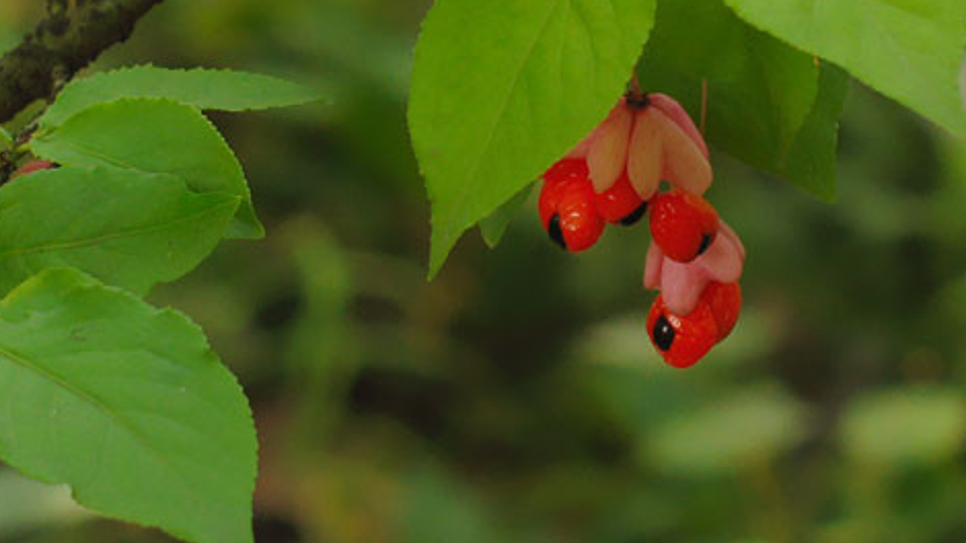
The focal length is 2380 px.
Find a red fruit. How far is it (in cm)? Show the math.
Location: (695, 323)
Opposite edges: (656, 348), (740, 295)
Size in pixels = sqrt((740 - 656)**2 + (348 - 295)**2) = 99 px
Actual size ~ 1.0 cm
Distance from the camera = focal length * actual size / size in pixels = 2380 * 1.0 / 99 = 24.0 cm
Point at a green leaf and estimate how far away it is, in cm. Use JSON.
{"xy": [533, 38], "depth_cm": 20.1}
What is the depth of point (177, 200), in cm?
21.2
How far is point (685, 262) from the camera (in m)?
0.236
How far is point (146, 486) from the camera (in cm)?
19.2
